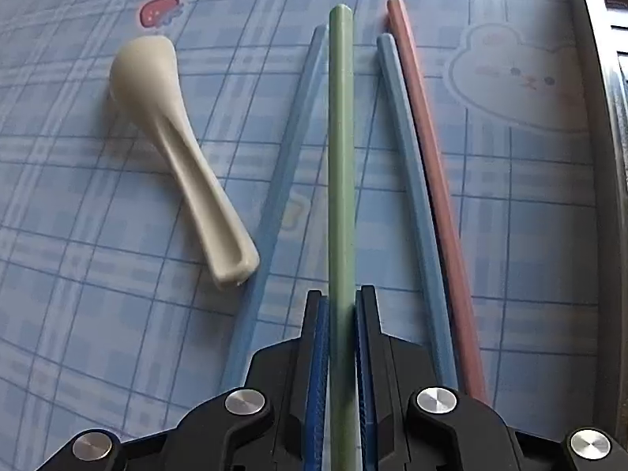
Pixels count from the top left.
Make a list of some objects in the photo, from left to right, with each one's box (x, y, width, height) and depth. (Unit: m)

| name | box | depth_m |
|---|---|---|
| white spoon | [109, 36, 150, 251] | 0.188 |
| blue chopstick | [377, 33, 83, 354] | 0.145 |

